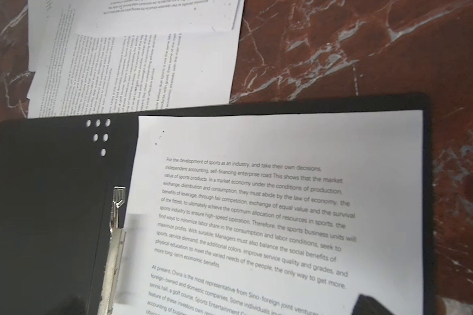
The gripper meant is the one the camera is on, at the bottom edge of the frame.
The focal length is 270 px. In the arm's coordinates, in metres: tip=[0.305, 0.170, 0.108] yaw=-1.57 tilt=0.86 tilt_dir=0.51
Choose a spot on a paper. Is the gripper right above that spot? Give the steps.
Paper: pixel (272, 222)
Where the gripper would land: (285, 272)
Offset right in the image ≈ -0.006 m
Offset up in the image ≈ 0.029 m
Image right, in the arm's axes = (cos(yaw), sin(yaw)) = (cos(-1.57), sin(-1.57)) = (0.001, -1.000)
Image up, in the arm's axes = (-sin(yaw), cos(yaw)) = (1.000, 0.001)
Move = offset right × image right + offset up × image up = -0.006 × (0.001, -1.000) + 0.029 × (1.000, 0.001) = (0.029, 0.006) m
New position = tip + move = (0.305, 0.170) + (0.029, 0.006) = (0.334, 0.176) m
Length of the move = √(0.029² + 0.006²) = 0.030 m
Lined up (within 0.02 m)? 0.030 ≥ 0.02, so no
